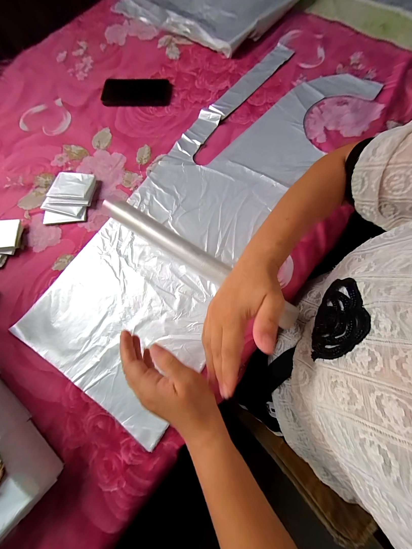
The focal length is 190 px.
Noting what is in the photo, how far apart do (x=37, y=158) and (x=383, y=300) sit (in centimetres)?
65.2

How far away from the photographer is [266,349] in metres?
0.15

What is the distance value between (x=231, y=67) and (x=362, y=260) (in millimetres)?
562

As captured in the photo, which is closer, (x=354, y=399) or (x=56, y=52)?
(x=354, y=399)

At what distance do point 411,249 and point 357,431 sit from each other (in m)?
0.17

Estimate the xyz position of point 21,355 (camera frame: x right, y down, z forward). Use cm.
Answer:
(-30.0, 13.2, 31.0)

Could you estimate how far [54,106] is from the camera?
0.47 meters

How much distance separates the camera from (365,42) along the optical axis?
0.46 meters

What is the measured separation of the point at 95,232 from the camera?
374 mm

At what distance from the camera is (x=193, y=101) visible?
0.46 metres

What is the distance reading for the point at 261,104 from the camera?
44.3 centimetres

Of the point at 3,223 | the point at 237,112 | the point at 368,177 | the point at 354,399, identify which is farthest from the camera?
the point at 237,112

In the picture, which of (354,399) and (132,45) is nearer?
(354,399)

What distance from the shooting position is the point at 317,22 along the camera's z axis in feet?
1.59

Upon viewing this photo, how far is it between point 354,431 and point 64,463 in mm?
371

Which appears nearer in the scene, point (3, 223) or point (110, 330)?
point (110, 330)

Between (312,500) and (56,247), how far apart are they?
2.398 feet

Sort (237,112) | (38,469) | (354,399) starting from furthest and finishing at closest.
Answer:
(237,112)
(38,469)
(354,399)

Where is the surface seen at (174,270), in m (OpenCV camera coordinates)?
(-0.056, -0.007, 0.345)

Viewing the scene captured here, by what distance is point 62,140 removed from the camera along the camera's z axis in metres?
0.44

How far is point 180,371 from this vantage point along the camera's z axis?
0.19m

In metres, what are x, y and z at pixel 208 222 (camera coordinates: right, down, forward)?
(0.005, -0.100, 0.367)

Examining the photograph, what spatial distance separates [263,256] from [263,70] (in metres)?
0.55
